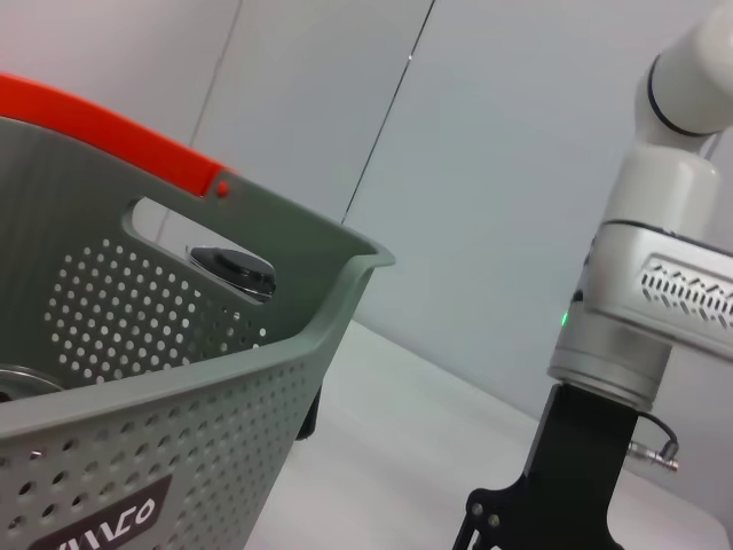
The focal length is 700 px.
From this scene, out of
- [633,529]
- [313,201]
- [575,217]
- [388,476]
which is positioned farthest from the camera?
[313,201]

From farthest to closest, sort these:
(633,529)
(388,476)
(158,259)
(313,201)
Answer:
1. (313,201)
2. (633,529)
3. (388,476)
4. (158,259)

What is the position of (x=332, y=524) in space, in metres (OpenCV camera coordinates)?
(-0.017, 0.160, 0.458)

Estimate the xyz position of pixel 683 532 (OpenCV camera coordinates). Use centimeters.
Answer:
(32.1, 25.1, 69.9)

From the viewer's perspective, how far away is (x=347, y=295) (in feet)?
0.96

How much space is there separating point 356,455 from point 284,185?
509 mm

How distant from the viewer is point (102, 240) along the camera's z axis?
433 millimetres

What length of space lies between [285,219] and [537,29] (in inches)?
22.61

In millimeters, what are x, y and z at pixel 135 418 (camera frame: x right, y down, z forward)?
(-63, 39, 199)

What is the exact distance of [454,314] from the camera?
89.9cm

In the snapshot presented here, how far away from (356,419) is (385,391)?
0.11m

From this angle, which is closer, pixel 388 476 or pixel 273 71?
pixel 388 476

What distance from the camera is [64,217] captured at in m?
0.43

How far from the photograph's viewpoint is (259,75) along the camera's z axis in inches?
38.77

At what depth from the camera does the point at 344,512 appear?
1.567ft

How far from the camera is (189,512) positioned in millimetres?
264

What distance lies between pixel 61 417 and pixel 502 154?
0.76 m

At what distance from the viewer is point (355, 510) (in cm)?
48.7

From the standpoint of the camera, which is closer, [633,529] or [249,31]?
[633,529]

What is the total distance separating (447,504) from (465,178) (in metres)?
0.46

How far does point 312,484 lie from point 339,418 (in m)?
0.13

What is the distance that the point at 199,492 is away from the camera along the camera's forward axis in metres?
0.26

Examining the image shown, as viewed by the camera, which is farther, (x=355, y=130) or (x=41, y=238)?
(x=355, y=130)
